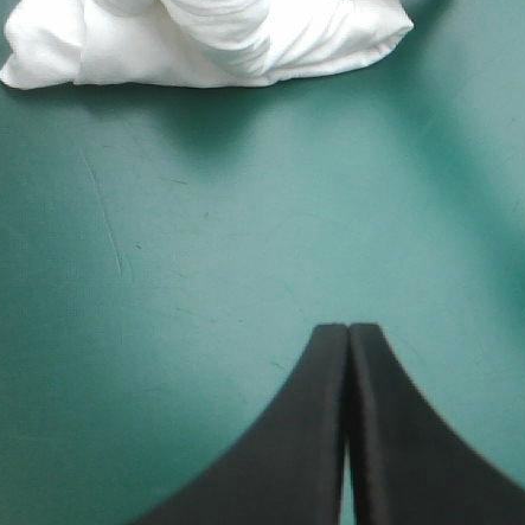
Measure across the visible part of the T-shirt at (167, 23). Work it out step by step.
Physical size ≈ 24.2 cm
Edge pixels: (6, 23), (411, 23)
Apparent size = 411 - 6 = 405 px
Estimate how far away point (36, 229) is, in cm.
32.0
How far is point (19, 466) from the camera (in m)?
0.283
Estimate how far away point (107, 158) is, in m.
0.341
